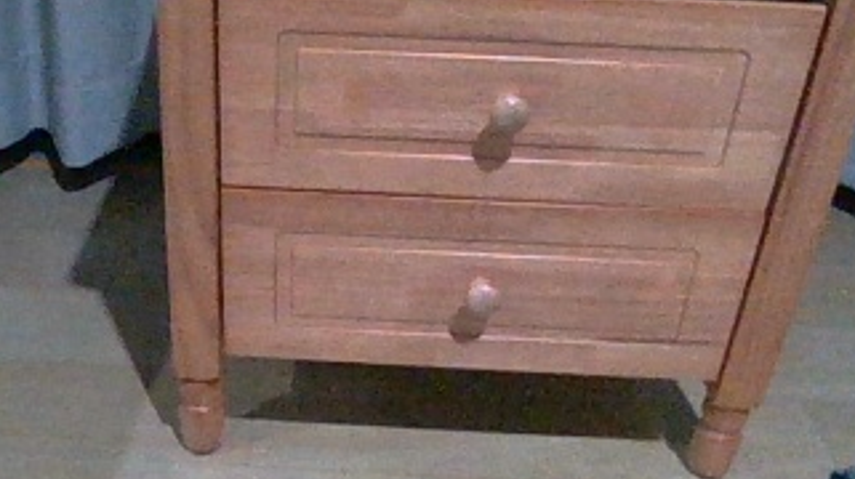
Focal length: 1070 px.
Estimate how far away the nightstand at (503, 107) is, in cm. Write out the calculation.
Real span ≈ 42.6 cm
Opposite edges: (161, 90), (852, 126)
Apparent span = √((852 − 161)² + (126 − 90)²) = 692 px
Depth = focal length × real span ÷ apparent span = 1070 × 42.6 ÷ 692 = 65.9 cm
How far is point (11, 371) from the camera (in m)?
0.943
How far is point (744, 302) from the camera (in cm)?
72.2
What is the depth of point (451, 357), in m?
0.757
